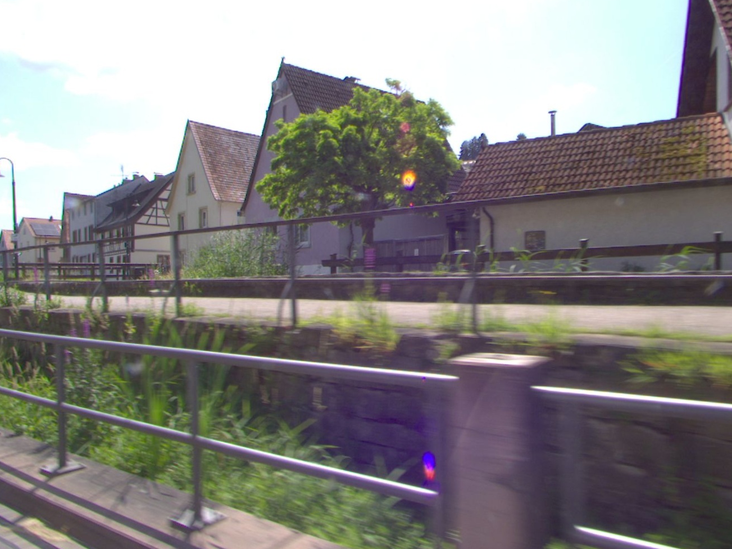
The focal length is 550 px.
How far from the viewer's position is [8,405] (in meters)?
6.89

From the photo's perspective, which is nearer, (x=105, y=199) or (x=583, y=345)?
(x=583, y=345)

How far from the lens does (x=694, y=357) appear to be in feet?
9.68

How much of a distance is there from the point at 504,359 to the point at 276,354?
239cm

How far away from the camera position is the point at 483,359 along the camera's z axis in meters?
3.84

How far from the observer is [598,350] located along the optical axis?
3326mm

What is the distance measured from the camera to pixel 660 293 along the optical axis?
5.85 m

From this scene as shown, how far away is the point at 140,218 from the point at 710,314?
55.6 meters

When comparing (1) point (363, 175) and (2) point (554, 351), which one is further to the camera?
(1) point (363, 175)

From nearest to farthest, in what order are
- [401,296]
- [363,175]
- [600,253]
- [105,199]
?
[401,296] → [600,253] → [363,175] → [105,199]

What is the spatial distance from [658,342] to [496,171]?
39.3 ft

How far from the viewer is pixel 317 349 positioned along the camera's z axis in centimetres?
494

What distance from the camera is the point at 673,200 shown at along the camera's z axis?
1187 cm

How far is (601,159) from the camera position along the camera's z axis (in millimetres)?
13072

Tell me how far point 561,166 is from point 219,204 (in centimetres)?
3020

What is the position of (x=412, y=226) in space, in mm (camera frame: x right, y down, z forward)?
(2205, -2145, 25498)

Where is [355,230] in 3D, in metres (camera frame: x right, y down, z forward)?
(-0.43, -1.78, 23.59)

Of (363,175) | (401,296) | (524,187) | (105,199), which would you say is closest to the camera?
(401,296)

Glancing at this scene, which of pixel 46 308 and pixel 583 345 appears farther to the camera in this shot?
pixel 46 308

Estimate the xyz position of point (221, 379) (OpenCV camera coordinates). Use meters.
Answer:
(-1.46, 1.03, 5.74)

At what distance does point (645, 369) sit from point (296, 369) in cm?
307

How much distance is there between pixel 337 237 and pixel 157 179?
4415cm

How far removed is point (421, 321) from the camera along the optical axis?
191 inches
